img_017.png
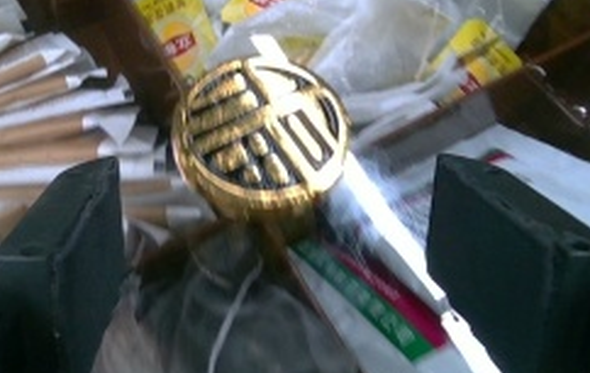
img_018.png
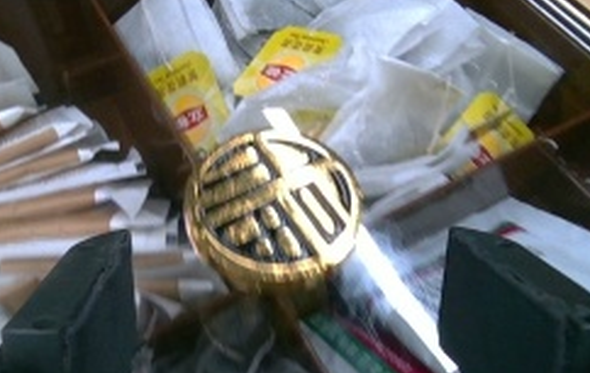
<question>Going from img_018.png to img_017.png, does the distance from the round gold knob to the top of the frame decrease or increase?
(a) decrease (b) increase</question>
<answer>a</answer>
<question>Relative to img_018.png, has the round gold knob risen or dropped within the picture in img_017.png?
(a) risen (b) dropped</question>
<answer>a</answer>
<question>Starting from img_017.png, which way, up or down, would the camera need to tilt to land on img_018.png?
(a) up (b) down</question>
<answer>a</answer>
